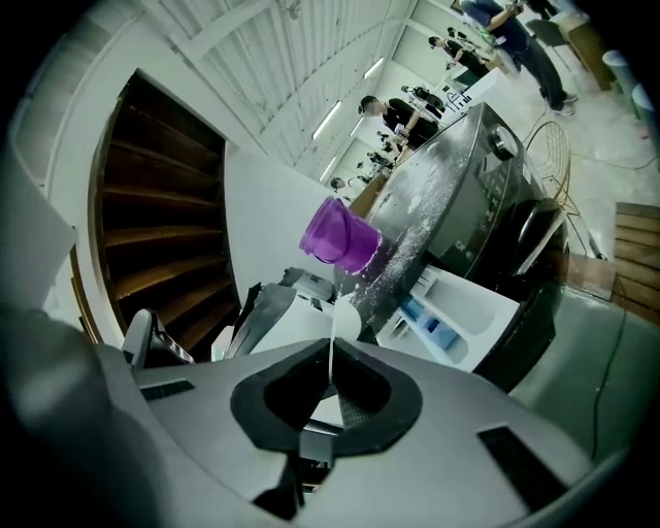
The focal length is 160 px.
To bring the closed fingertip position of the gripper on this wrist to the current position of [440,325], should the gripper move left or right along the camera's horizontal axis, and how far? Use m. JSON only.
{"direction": "right", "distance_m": 0.153}

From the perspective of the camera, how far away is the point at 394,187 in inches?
20.12

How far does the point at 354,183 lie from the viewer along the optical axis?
2.704m

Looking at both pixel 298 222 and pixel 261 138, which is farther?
pixel 261 138

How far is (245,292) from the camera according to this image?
1668 millimetres

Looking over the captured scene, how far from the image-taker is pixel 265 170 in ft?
4.849

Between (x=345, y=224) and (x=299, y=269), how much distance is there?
43.41 inches

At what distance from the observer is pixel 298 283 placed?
1158mm

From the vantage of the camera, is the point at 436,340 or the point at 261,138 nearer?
the point at 436,340

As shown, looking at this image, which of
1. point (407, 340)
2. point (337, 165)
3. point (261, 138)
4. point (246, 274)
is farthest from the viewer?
point (337, 165)

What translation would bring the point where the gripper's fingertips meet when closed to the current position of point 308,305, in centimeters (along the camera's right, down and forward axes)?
(-8.8, 11.4, 49.2)

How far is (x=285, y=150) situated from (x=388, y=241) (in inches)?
137.91

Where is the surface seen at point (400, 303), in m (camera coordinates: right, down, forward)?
(0.115, 0.068, 0.248)

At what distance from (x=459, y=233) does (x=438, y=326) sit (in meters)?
0.138

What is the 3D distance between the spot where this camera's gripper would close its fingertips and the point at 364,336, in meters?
0.174

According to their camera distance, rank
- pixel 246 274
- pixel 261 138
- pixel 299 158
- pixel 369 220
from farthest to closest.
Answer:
pixel 299 158 > pixel 261 138 > pixel 246 274 > pixel 369 220

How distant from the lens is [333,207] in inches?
13.38

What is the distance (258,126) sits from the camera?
1.672 metres

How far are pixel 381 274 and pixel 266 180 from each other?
67.81 inches

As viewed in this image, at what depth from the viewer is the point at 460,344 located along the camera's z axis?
14.7 centimetres

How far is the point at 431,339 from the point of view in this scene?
17.8cm

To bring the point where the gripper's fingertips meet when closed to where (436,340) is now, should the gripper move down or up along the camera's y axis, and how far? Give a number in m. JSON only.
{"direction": "down", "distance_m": 0.051}

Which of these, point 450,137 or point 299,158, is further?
point 299,158

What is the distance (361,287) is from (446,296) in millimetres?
171

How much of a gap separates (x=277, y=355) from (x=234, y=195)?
190.4 centimetres

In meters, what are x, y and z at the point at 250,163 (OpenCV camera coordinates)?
(-0.924, -1.118, 1.436)

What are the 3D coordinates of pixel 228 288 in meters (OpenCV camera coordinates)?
(-1.176, 0.278, 1.546)
